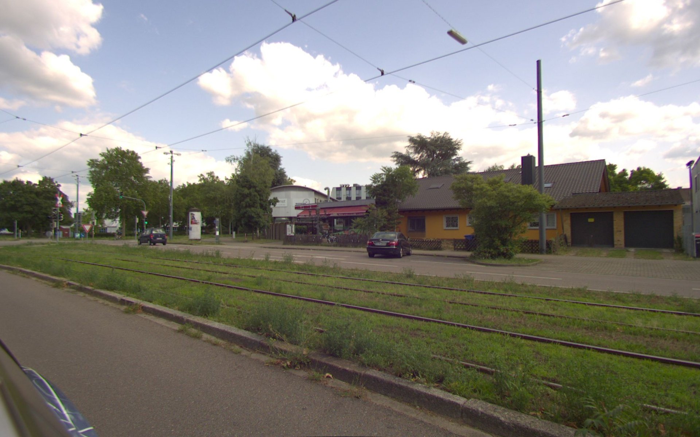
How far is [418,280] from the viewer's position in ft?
32.5

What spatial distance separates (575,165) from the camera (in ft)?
110

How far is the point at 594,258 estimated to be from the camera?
1855cm

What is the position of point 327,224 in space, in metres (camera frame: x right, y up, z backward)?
(-1.77, -0.75, -38.87)

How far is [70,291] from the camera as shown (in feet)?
27.5

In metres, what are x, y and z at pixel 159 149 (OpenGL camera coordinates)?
(-9.01, 3.21, -17.70)

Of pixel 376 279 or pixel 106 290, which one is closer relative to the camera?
pixel 106 290

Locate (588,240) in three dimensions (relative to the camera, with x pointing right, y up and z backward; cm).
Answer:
(1616, -150, -2409)

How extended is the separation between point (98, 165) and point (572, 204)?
80394 mm

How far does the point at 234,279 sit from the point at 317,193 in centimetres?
6182

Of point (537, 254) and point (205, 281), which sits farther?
point (537, 254)

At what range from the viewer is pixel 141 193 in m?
75.8

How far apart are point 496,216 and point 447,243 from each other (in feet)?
30.8

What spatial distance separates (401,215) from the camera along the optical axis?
1430 inches

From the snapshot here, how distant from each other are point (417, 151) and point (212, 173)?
39.7m

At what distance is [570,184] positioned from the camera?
2957 cm

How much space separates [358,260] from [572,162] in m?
27.0

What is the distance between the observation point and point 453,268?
14.8 meters

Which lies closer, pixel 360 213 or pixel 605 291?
pixel 605 291

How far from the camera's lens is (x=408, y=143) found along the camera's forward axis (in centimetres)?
6639

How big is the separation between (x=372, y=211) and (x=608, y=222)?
53.6 ft

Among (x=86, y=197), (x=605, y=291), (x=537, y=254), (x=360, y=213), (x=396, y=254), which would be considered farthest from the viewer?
(x=86, y=197)

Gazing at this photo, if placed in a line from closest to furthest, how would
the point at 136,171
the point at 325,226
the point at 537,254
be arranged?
the point at 537,254
the point at 325,226
the point at 136,171
